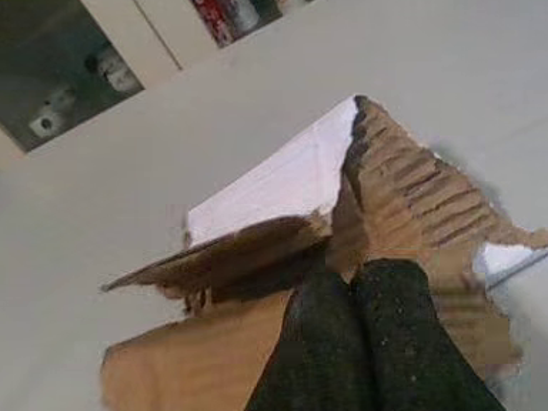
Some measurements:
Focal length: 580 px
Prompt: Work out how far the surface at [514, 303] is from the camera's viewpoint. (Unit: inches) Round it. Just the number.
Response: 5

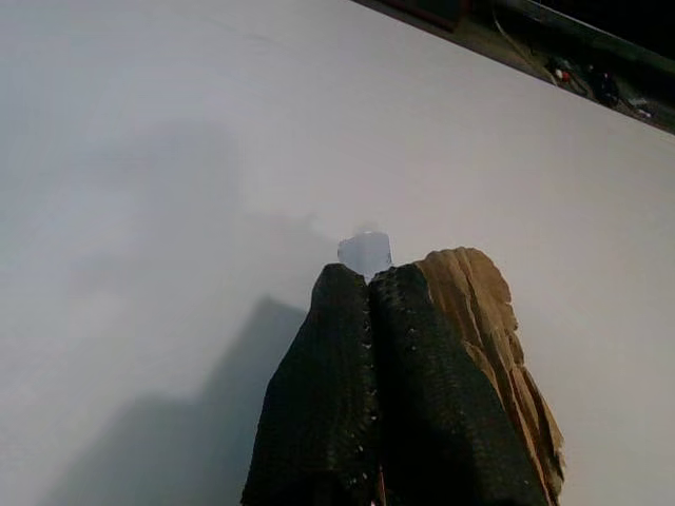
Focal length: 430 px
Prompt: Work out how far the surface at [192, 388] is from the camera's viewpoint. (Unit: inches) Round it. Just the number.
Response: 6

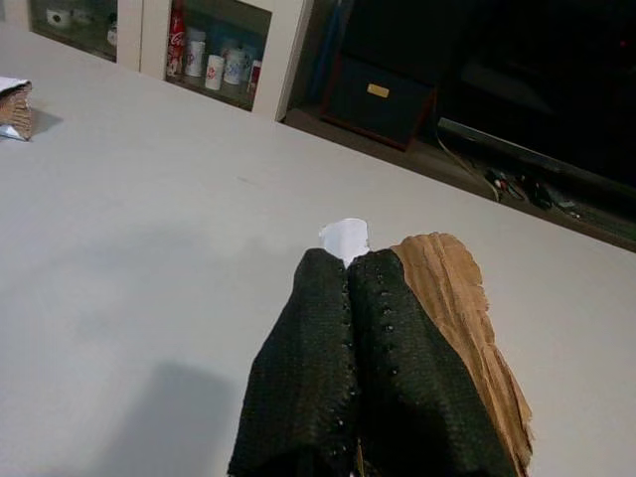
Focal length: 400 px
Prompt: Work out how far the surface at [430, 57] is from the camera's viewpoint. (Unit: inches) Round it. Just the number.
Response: 34

